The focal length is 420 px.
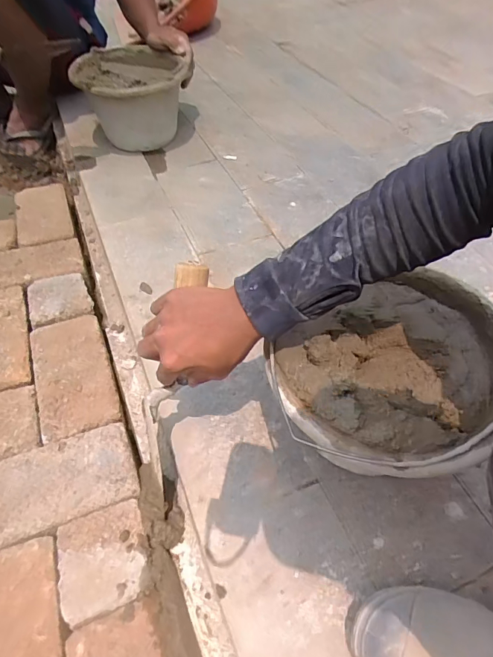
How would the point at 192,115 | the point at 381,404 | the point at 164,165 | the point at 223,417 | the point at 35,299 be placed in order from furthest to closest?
the point at 192,115 → the point at 164,165 → the point at 35,299 → the point at 223,417 → the point at 381,404

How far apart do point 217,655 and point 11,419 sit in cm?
37.2

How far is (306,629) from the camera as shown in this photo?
403mm

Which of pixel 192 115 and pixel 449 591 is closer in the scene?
pixel 449 591

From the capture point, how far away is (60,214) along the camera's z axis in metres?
0.838

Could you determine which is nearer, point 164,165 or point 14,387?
point 14,387

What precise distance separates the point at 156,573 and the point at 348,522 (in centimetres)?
21.4

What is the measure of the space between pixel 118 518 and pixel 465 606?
36.2 cm

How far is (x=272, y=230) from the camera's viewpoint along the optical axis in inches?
31.34

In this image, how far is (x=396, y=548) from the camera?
1.468 ft

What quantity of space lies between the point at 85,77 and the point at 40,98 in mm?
213

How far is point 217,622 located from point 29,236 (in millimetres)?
712

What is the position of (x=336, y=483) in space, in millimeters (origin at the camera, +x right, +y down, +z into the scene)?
(107, 182, 490)

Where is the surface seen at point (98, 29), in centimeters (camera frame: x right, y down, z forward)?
(-40.2, -81.4, 113.1)

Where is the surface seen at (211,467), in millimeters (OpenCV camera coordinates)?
(-42, 170, 509)

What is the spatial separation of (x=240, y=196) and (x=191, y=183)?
0.123 meters

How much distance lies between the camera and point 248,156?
0.962 meters

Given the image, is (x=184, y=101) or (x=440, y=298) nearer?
(x=440, y=298)

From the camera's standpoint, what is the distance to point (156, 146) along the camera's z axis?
1012 millimetres

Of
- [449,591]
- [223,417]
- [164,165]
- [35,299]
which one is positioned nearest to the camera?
[449,591]

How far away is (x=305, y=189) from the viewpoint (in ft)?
2.877

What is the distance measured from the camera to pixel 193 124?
3.547 feet

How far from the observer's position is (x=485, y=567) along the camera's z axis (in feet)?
1.420
